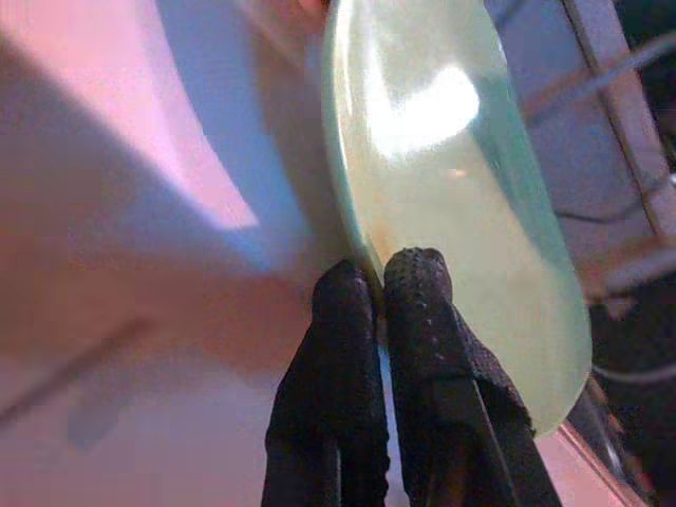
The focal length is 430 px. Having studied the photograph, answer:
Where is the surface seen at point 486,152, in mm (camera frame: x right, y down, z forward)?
(72, -50, 211)

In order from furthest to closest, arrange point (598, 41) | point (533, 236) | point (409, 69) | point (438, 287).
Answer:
1. point (598, 41)
2. point (533, 236)
3. point (409, 69)
4. point (438, 287)

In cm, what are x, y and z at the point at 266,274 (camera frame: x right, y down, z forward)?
(-1.6, 0.4, 9.3)

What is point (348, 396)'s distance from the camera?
0.062 m

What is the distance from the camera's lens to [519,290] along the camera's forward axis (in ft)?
0.625

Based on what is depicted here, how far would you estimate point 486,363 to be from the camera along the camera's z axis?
0.219 feet

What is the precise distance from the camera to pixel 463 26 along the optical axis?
196 millimetres

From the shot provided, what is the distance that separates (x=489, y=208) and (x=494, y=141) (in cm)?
4.3

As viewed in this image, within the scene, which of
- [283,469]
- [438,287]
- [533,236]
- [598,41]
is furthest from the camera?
[598,41]

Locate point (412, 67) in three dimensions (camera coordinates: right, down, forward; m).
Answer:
(0.026, -0.069, 0.158)

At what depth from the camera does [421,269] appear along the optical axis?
8.5 centimetres

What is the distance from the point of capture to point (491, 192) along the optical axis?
0.677ft

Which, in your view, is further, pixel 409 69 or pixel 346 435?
pixel 409 69

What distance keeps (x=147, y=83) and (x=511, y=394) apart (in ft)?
0.289

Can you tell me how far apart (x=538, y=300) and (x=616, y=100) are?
18.23 inches

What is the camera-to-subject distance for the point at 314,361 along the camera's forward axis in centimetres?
6.8

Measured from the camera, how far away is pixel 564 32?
0.493m

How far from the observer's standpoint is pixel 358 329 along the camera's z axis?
7.2 cm

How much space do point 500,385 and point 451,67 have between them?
0.535ft

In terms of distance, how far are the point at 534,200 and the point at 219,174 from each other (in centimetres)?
19.5

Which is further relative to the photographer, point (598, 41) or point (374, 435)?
point (598, 41)

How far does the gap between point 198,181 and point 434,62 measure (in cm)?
12.8

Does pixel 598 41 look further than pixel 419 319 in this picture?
Yes
